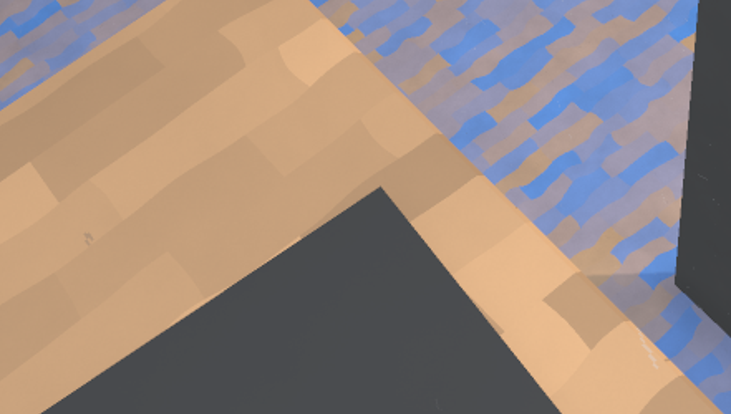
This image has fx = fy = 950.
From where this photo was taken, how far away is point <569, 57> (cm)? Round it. 103cm
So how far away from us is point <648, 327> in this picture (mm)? 857mm
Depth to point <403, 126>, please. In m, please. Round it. 0.28m
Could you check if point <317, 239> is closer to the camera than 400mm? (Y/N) Y
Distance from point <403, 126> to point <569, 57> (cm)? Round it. 80cm
